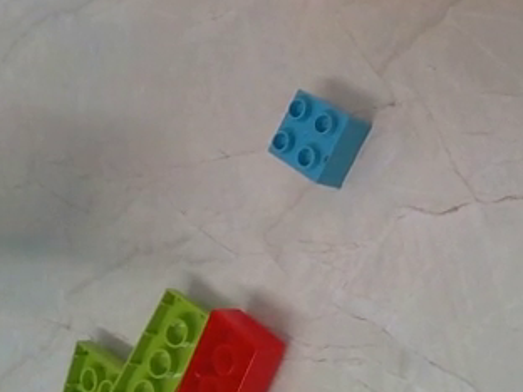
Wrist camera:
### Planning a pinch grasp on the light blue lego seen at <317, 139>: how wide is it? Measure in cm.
3.6 centimeters

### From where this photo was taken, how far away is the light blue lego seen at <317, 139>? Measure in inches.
11.1 inches

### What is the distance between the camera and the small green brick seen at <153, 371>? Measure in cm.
31.2 centimeters

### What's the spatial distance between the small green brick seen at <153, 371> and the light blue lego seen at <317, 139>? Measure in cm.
13.8 centimeters

